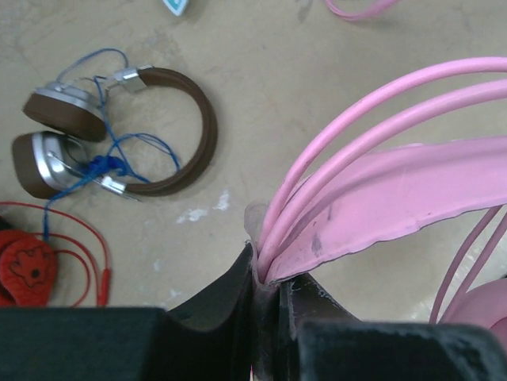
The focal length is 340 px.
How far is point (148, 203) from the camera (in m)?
0.404
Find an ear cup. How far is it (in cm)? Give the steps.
Location: (58, 114)
Edges: (60, 131), (72, 103)
Size in pixels = √((72 − 60)² + (131 − 103)²) = 30 px
Actual size ≈ 3.2 cm
Depth = focal length × actual size / size in pixels = 340 × 3.2 / 30 = 36.3 cm
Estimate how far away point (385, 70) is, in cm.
39.1
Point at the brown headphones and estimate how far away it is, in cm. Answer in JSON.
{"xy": [49, 152], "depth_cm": 35.7}
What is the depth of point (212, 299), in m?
0.084
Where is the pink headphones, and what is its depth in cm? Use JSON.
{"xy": [378, 194], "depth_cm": 10.2}
